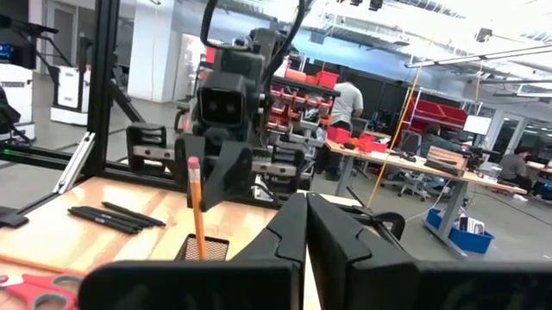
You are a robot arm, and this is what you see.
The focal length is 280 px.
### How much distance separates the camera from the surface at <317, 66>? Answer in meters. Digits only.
4.85

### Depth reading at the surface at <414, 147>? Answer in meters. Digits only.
3.24

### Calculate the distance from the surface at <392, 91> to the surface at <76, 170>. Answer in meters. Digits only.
4.88

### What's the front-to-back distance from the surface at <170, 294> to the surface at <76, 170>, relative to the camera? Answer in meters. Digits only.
0.57

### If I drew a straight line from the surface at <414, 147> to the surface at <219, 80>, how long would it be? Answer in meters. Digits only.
3.39

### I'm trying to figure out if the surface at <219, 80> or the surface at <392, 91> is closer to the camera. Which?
surface at <219, 80>

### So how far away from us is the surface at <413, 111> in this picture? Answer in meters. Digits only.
4.33

